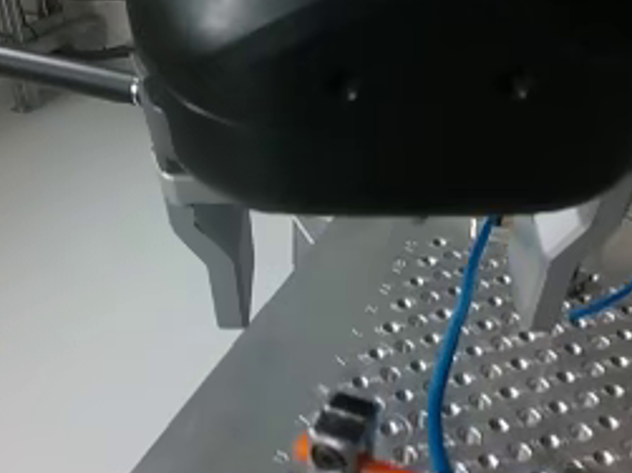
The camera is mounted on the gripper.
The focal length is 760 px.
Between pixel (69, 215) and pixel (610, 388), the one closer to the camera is pixel (610, 388).
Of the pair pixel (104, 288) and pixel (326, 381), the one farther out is pixel (104, 288).
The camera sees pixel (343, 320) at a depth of 36.1 centimetres.
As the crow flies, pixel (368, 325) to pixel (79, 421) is 98.4 centimetres.
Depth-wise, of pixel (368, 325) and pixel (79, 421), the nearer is pixel (368, 325).
